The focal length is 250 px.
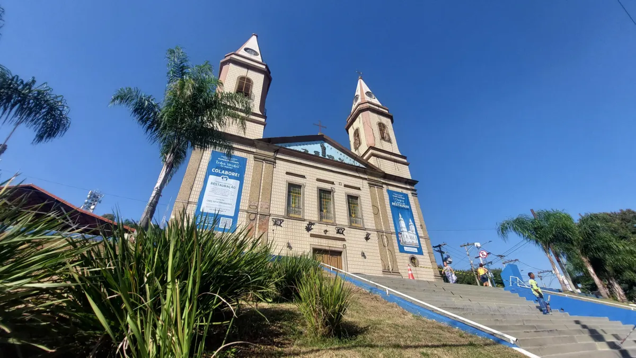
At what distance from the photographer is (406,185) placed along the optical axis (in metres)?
17.9

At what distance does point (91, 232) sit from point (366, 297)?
654cm

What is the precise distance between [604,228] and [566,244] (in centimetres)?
475

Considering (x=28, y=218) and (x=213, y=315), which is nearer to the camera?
(x=28, y=218)

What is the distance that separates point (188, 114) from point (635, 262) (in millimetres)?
26097

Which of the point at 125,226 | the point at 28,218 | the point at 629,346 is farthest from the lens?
the point at 629,346

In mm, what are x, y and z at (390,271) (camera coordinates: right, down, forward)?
(3841, 4924, 13141)

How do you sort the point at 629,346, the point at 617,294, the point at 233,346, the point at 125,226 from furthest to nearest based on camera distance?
the point at 617,294 > the point at 629,346 > the point at 125,226 > the point at 233,346

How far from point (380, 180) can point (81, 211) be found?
51.1ft

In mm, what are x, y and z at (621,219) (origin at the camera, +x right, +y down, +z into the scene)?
(36820, 4944, 29984)

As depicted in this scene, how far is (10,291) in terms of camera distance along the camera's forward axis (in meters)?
1.53

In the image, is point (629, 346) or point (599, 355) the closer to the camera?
point (599, 355)

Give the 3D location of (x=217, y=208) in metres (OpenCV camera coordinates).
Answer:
(-4.80, 1.42, 11.83)

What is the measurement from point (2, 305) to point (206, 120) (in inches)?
315

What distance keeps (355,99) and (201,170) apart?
51.9ft

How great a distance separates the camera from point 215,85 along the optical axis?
8914mm

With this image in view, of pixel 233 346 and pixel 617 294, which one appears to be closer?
pixel 233 346

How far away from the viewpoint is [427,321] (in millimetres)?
5703

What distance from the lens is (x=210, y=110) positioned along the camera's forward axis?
28.6ft

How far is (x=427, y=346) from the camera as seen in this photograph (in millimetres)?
4051

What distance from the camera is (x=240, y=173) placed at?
1324 cm

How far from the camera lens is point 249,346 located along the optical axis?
301 centimetres

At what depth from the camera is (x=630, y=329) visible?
8.13 meters
